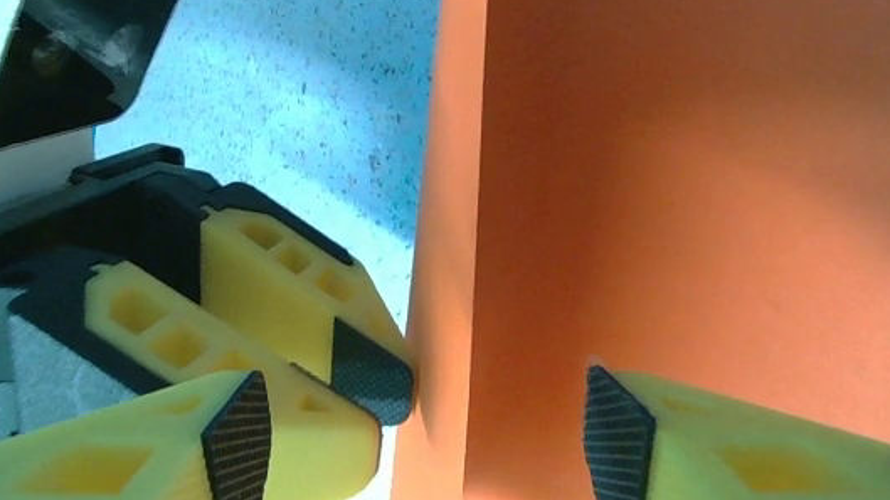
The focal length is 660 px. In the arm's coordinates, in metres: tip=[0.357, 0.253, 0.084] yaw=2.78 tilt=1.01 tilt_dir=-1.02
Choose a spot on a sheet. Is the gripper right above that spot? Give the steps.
Sheet: pixel (685, 117)
Spot straight below the gripper: (706, 337)
Error right in the picture ≈ -0.001 m
Error up in the picture ≈ 0.047 m
Picture right, in the arm's axes = (cos(yaw), sin(yaw)) = (cos(2.78), sin(2.78)) = (-0.935, 0.354)
Picture up, in the arm's axes = (-sin(yaw), cos(yaw)) = (-0.354, -0.935)
Move = error right × picture right + error up × picture up = -0.001 × (-0.935, 0.354) + 0.047 × (-0.354, -0.935) = (-0.016, -0.044) m
Target = tip + move = (0.357, 0.253) + (-0.016, -0.044) = (0.341, 0.209) m
Length of the move = √((-0.016)² + (-0.044)²) = 0.047 m
Lined up (within 0.02 m)? 0.047 ≥ 0.02, so no
